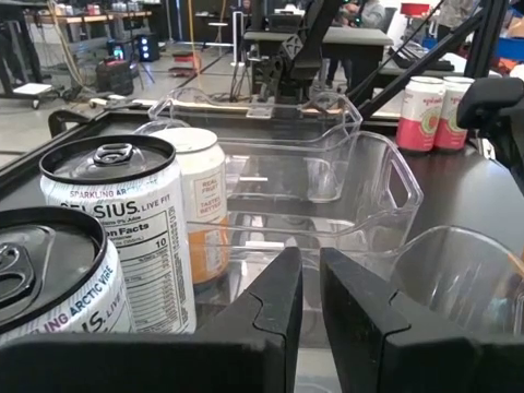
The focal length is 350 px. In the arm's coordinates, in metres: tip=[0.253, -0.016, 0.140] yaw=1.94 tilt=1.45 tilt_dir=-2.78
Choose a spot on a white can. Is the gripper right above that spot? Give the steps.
White can: pixel (26, 282)
Going straight down, the gripper lands: below the image
Error right in the image ~ -0.076 m
Error up in the image ~ -0.019 m, ignoring height (the point only appears above the landing spot because of the viewpoint)
Image right, in the arm's axes = (cos(yaw), sin(yaw)) = (cos(1.94), sin(1.94)) = (-0.361, 0.933)
Image up, in the arm's axes = (-sin(yaw), cos(yaw)) = (-0.933, -0.361)
Move = error right * image right + error up * image up = -0.076 * (-0.361, 0.933) + (-0.019) * (-0.933, -0.361) = (0.045, -0.064) m
Target = tip + move = (0.253, -0.016) + (0.045, -0.064) = (0.298, -0.080) m
Distance to move = sqrt(0.045**2 + (-0.064)**2) = 0.078 m
Lined up (within 0.02 m)? 0.078 >= 0.02, so no
